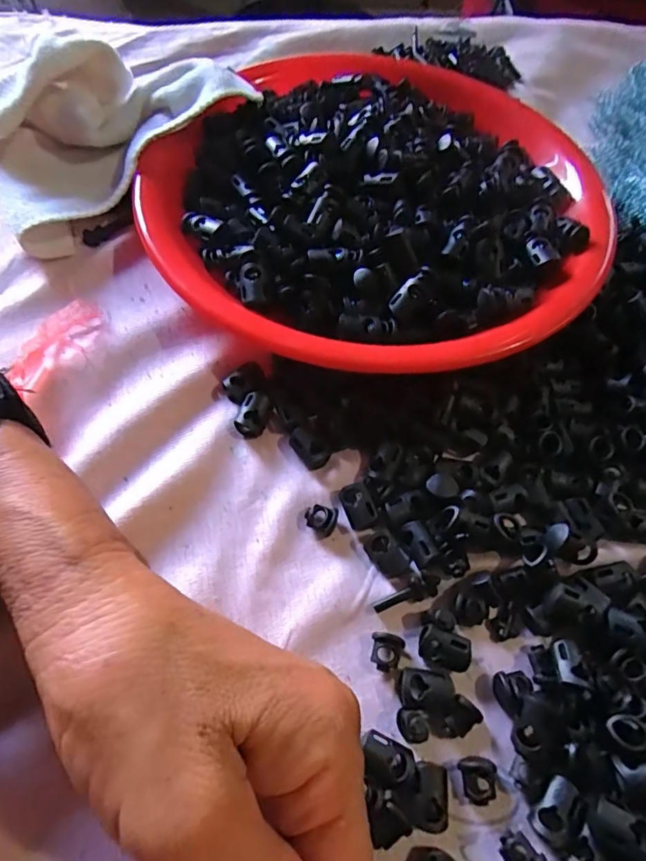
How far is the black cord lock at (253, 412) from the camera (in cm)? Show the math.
Opposite edges: (265, 394), (242, 436)
Real span ≈ 2.3 cm
Span in pixels = √((265 − 242)² + (436 − 394)²) = 48 px
Focal length ≈ 510 px
Depth = focal length × real span ÷ span in pixels = 510 × 2.3 ÷ 48 = 24.4 cm
